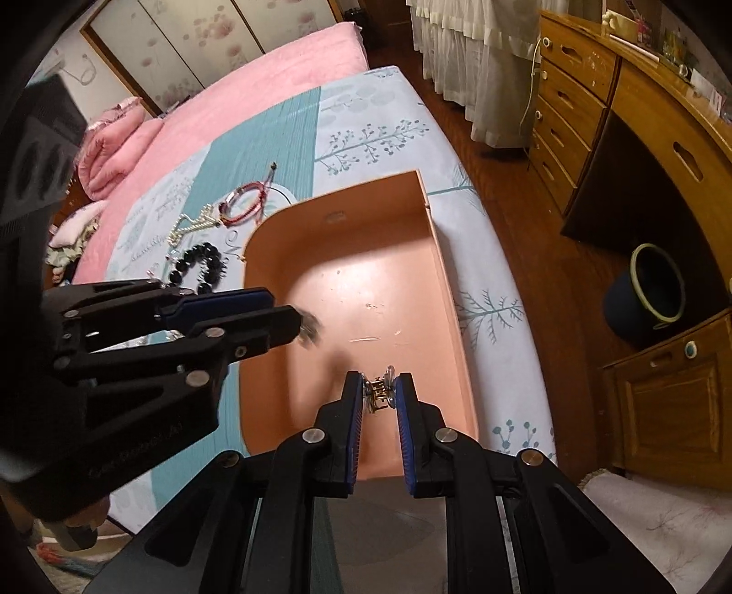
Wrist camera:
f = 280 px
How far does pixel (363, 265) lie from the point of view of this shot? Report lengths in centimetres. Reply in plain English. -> It's about 20.9 cm away.
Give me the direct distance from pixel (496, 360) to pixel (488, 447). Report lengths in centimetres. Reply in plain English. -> approx 5.5 cm
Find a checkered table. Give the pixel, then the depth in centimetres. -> I don't see the checkered table anywhere in the frame.
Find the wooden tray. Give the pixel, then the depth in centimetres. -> I'd need a view that shows the wooden tray, and this one doesn't.
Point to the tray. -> (339, 200)
